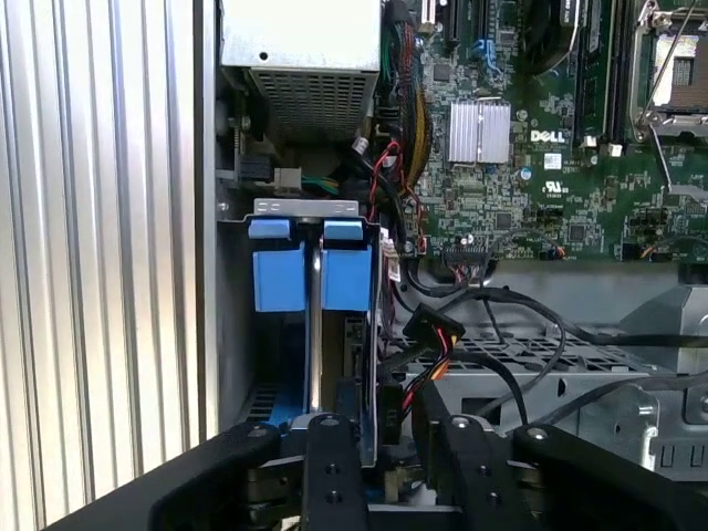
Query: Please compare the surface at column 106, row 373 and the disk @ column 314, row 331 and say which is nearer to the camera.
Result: the disk @ column 314, row 331
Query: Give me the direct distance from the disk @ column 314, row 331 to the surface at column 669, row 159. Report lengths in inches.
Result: ~12 inches
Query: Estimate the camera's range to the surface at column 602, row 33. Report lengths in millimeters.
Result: ~299 millimeters
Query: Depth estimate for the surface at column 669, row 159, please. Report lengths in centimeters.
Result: ~33 centimeters
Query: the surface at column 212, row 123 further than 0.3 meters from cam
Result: nope
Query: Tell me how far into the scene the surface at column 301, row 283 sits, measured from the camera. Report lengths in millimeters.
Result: ~191 millimeters
